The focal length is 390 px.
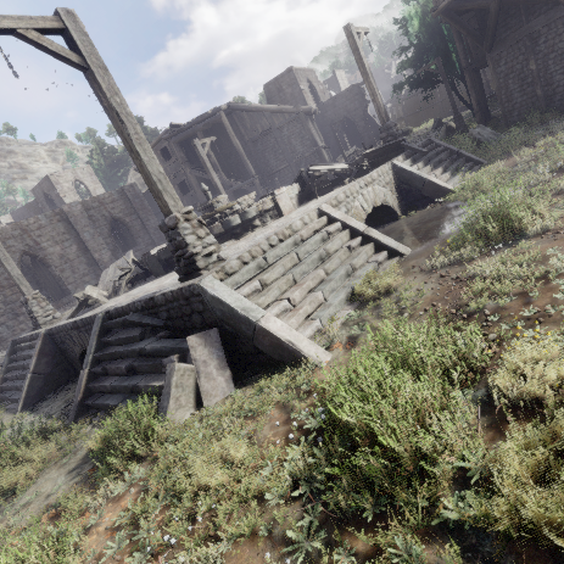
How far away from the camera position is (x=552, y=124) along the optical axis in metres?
14.3

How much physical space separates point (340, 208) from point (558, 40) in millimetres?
13841

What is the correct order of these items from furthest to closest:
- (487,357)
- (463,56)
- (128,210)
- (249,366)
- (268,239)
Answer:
(128,210), (463,56), (268,239), (249,366), (487,357)

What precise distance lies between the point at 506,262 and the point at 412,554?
4435 mm

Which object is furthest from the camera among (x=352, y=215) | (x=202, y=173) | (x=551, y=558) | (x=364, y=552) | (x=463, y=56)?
(x=202, y=173)

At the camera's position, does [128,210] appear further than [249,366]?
Yes

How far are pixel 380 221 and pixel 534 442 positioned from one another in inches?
385

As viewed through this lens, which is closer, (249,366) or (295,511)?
(295,511)

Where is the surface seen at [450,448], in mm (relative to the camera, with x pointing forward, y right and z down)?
(2834, 1272, 1251)

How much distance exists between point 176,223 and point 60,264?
87.4 feet

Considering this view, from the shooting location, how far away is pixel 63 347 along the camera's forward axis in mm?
11833

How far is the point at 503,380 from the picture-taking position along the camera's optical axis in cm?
325

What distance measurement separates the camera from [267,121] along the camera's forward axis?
3034cm

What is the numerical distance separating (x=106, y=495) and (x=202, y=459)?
1508 mm

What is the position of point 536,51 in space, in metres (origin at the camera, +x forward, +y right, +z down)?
(15.84, 11.21, -10.15)

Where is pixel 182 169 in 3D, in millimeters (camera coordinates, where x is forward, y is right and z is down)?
(31100, -7570, -8754)

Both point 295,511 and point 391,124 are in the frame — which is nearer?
point 295,511

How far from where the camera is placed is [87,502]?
15.9 feet

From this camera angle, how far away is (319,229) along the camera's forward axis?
333 inches

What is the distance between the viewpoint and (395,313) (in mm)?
5868

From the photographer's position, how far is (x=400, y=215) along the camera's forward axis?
37.4ft

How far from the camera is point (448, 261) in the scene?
21.4 ft

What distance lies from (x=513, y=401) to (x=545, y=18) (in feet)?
61.9
